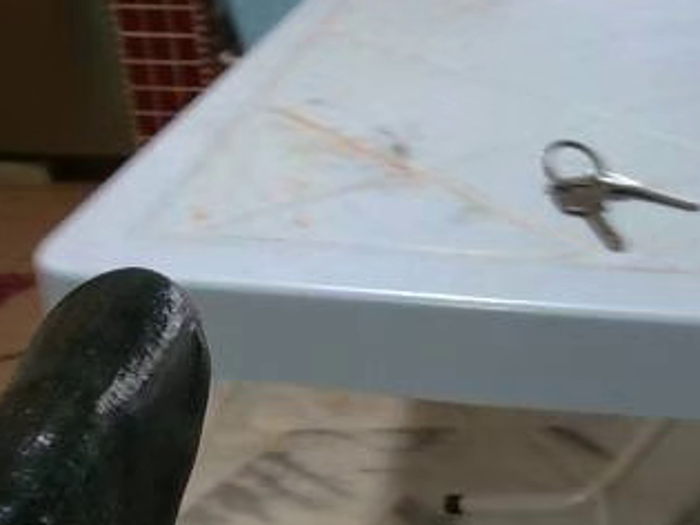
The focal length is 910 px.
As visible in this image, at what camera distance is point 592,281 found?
0.306 metres

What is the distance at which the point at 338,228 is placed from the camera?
1.152 ft

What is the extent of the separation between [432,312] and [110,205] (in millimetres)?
151

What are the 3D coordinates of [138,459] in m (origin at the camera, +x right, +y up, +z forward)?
(-0.019, -0.017, 0.080)

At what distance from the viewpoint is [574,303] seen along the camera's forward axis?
29.4 centimetres

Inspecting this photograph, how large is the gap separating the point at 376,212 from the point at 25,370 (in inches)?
11.20

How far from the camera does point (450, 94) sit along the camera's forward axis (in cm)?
47.9

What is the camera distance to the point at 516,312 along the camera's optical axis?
29.6cm

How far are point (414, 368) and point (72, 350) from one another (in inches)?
9.31

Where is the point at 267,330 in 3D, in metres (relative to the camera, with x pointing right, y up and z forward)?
(-0.029, -0.024, 0.320)

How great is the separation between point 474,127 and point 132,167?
16.0cm

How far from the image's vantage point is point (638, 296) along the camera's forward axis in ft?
0.968

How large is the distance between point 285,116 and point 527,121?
4.75 inches

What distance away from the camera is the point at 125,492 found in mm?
77

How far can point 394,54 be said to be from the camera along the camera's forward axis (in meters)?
0.545

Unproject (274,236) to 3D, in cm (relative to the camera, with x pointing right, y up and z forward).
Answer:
(-2.8, 0.9, 34.6)

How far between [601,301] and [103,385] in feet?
0.786

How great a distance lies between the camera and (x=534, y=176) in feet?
1.252
